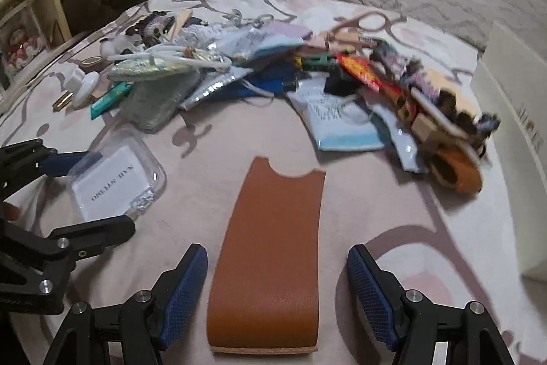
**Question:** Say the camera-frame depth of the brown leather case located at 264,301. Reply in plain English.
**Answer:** Relative to the camera, the brown leather case located at 264,301 sits at a depth of 0.089 m.

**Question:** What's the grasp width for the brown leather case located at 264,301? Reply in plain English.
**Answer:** The brown leather case located at 264,301 measures 0.044 m across.

